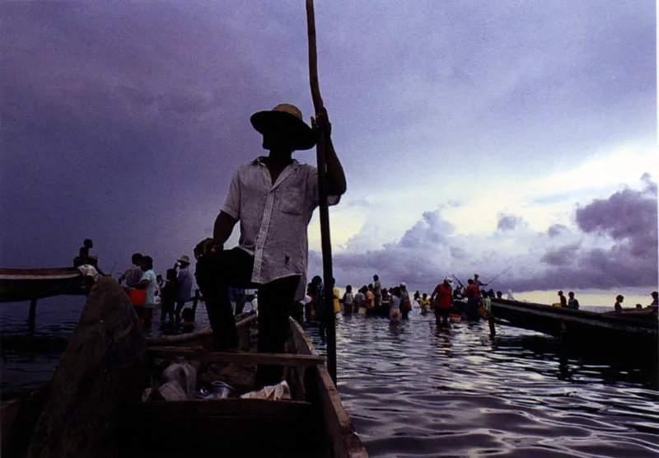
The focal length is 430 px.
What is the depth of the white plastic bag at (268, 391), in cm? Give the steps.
Opposite edges: (240, 396), (290, 391)
Physical size ~ 32.0 cm
Size in the image = sqrt((290 - 240)**2 + (396 - 391)**2) = 50 px
Depth = focal length * physical size / size in the image = 430 * 32.0 / 50 = 275.2 cm
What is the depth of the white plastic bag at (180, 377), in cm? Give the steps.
Opposite edges: (186, 362), (186, 397)
Physical size ~ 25.7 cm
Size in the image = 397 - 362 = 35 px
Depth = focal length * physical size / size in the image = 430 * 25.7 / 35 = 315.7 cm
